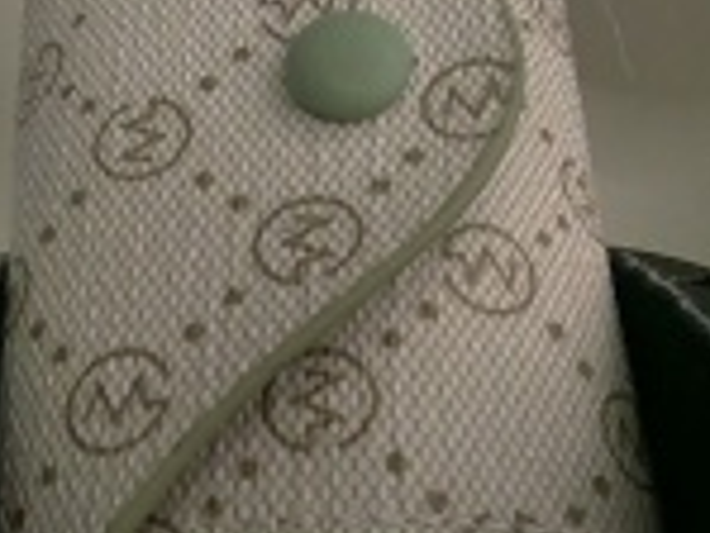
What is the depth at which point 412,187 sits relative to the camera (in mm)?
91

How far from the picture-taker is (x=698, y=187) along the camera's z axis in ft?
0.473

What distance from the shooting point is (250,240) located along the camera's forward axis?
8.9 centimetres

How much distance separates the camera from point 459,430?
8.4cm

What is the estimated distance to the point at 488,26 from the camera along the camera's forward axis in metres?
0.099

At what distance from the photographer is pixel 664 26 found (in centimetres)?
14.7

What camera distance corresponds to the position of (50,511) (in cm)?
8.1

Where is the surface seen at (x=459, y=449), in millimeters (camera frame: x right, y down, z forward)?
(8, 15, 83)

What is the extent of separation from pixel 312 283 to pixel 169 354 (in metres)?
0.013

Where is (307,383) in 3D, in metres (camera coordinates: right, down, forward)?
(-0.004, 0.010, 0.084)

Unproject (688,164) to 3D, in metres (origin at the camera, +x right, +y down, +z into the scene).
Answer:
(0.044, -0.013, 0.147)

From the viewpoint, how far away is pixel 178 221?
9.0 centimetres

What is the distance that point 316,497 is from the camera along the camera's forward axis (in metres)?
0.080
